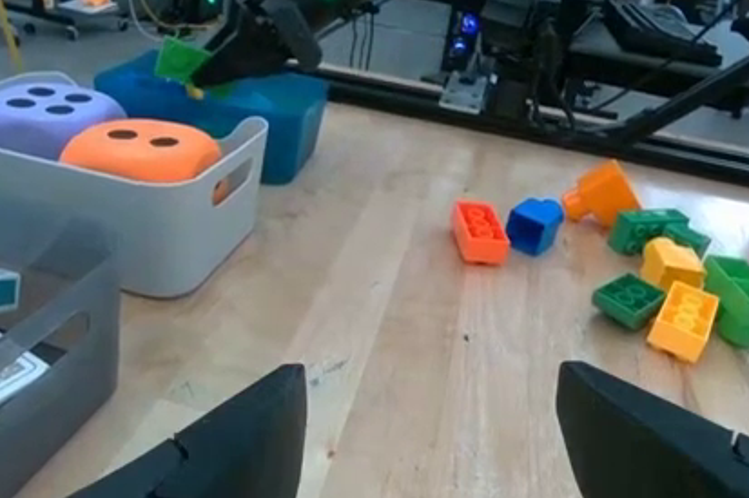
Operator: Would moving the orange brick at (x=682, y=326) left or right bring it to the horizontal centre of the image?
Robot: left
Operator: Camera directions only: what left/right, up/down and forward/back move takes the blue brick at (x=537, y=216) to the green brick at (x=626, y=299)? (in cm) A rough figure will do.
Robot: right: 4 centimeters; down: 7 centimeters; back: 6 centimeters
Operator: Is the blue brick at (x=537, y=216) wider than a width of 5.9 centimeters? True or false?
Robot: false
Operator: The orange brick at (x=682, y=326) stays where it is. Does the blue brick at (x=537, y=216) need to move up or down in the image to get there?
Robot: down
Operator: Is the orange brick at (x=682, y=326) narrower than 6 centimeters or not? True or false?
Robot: true
